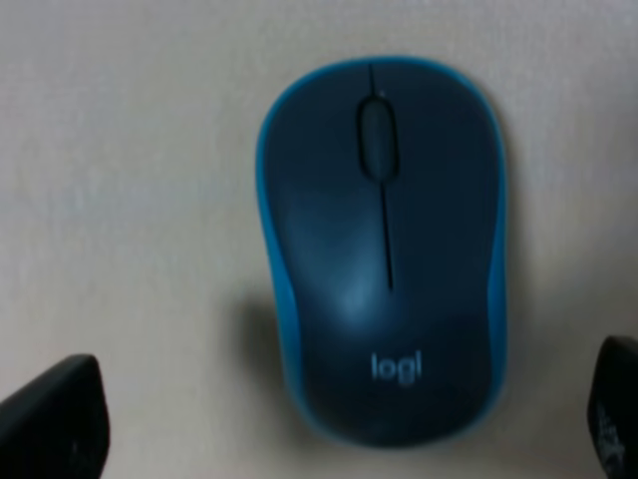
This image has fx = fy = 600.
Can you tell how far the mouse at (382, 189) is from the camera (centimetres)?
approximately 13.4 cm

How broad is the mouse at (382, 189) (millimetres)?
approximately 54 mm

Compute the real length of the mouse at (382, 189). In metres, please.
approximately 0.091 m

